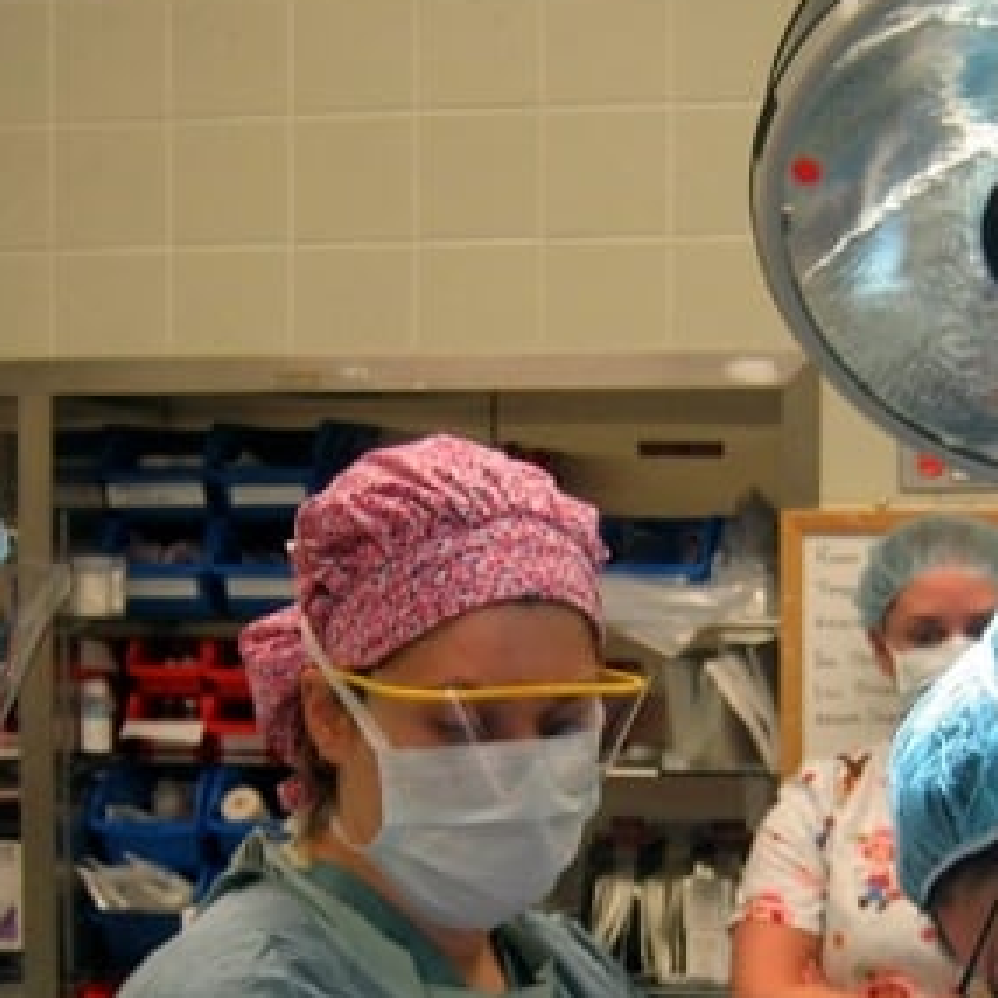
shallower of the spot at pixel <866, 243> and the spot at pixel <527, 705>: The spot at pixel <866, 243>.
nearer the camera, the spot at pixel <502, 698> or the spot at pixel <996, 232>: The spot at pixel <996, 232>.
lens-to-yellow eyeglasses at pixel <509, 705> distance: 6.3 feet.
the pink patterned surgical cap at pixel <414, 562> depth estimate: 6.1 feet.
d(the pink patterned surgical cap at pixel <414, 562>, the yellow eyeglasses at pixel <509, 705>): 0.4 feet.
